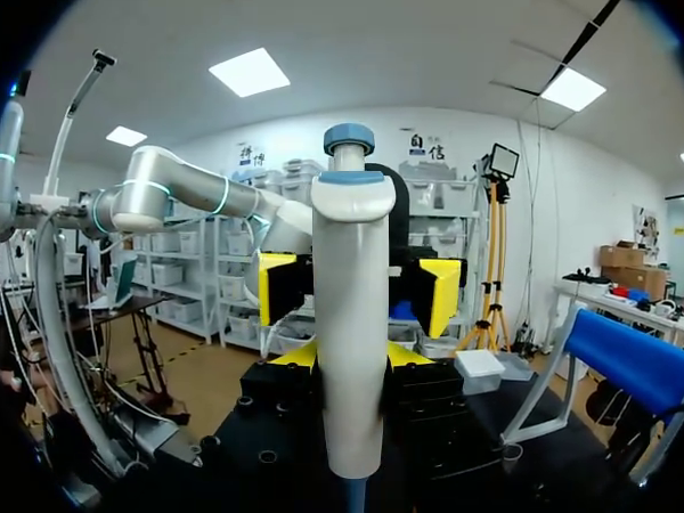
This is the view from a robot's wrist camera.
I'd like to know the distance between the surface at column 444, row 83 and the surface at column 230, row 301.
(a) 166 cm
(b) 289 cm
(c) 503 cm
(d) 95 cm
-> (b) 289 cm
I want to know how far the surface at column 428, row 100 is from the surface at column 465, row 138.
(a) 57 cm
(b) 123 cm
-> (a) 57 cm
Which has more distance from the camera: the surface at column 444, row 83 or the surface at column 475, row 125?
(a) the surface at column 475, row 125
(b) the surface at column 444, row 83
-> (a) the surface at column 475, row 125
